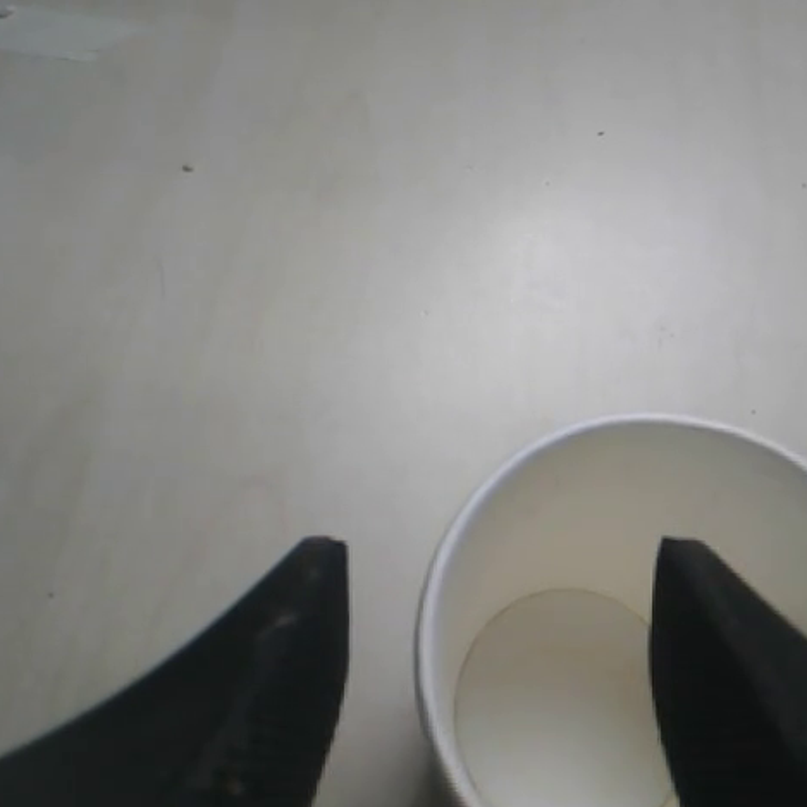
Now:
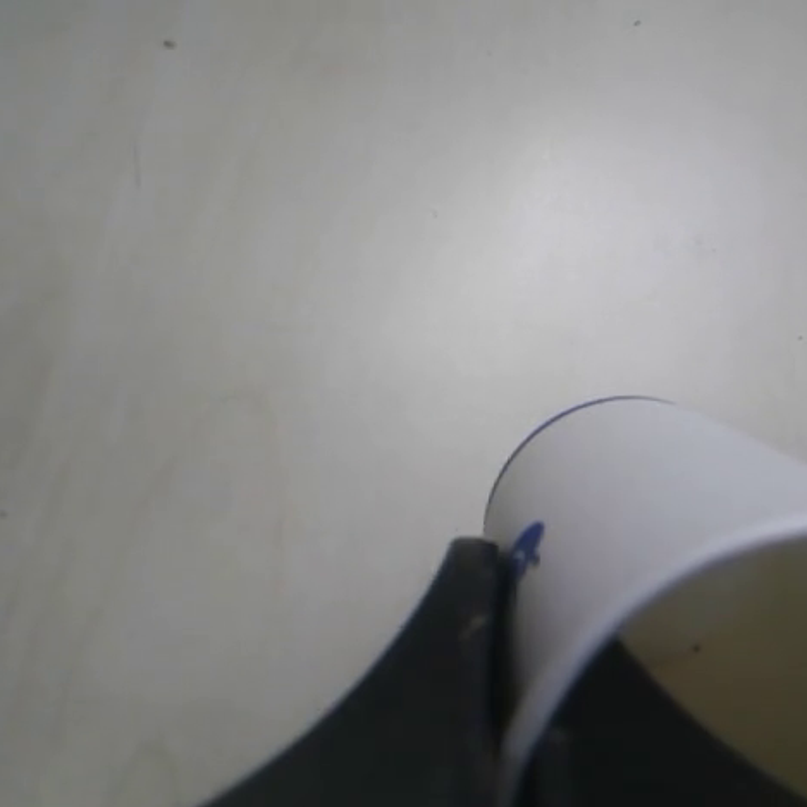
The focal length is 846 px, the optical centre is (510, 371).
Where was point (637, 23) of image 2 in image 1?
[601, 131]
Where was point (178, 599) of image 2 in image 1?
hidden
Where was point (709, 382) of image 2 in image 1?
hidden
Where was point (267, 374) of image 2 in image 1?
[278, 461]
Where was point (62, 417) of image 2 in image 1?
[100, 506]
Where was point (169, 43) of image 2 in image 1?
[187, 168]
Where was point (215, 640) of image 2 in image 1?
hidden
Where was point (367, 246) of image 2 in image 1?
[364, 343]
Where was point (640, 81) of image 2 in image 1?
[605, 184]
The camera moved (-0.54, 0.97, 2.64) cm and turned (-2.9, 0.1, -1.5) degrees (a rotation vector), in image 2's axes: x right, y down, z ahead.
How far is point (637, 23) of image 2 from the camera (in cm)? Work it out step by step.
In image 1: (601, 131)
Lens distortion: small
Corrected for the turn = (601, 131) rotated by (2.9, -0.1, 1.5) degrees = (608, 87)
Parallax in y = 87 - 23 = 64 px
Pixels from centre = 87 - 371 = -284 px
Depth = (focal length * move down - pixels from centre * move ahead) / parallax = (846 * 0.97 - (-284) * 2.64) / 64 = (820.62 - (-749.76)) / 64 = 1570.38 / 64 = 24.5 cm
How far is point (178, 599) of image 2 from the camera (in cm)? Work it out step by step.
In image 1: hidden, so can't triangulate
Estimated depth ~ 16.6 cm
